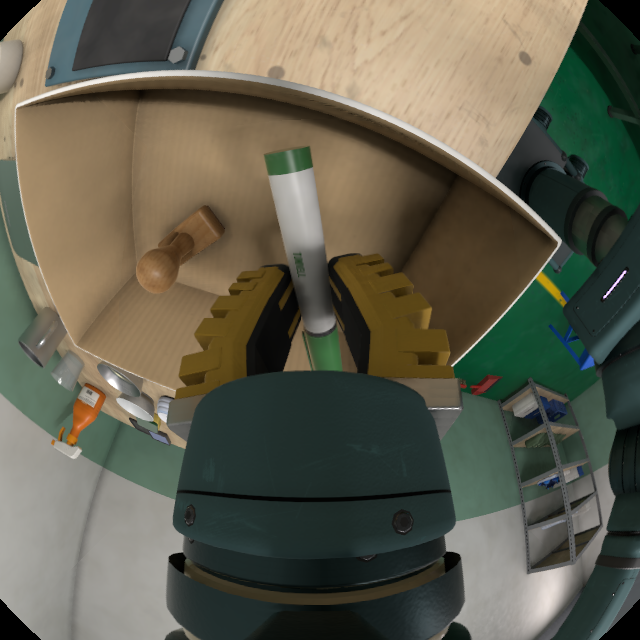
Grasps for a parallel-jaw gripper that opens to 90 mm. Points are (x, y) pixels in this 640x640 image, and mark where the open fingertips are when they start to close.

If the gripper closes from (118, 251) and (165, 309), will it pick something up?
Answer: No

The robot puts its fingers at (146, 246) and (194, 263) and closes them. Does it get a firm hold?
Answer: Yes

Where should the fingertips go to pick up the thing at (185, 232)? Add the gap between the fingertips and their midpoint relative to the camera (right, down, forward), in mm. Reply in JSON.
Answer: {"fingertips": [[148, 232], [189, 284]], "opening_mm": 52, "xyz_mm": [-112, -45, 162]}

